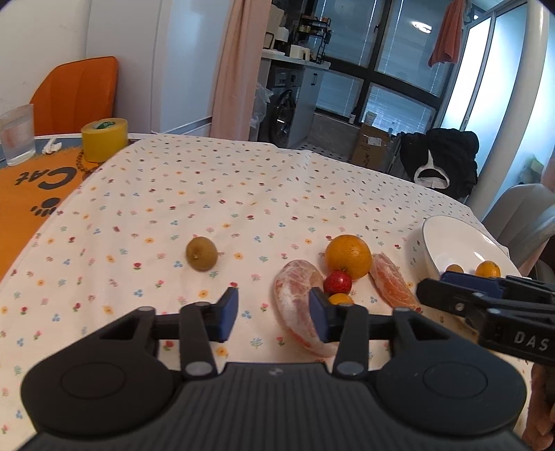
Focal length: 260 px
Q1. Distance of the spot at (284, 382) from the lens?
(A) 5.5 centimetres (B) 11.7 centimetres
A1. A

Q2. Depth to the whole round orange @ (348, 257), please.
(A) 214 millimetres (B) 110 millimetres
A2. A

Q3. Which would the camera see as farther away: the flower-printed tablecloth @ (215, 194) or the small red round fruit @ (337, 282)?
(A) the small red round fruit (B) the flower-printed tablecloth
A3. B

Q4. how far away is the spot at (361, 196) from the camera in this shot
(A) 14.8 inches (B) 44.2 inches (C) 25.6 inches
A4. A

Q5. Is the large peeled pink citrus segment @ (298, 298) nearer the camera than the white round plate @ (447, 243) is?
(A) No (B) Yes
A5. B

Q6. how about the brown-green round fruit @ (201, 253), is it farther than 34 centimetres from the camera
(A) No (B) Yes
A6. A

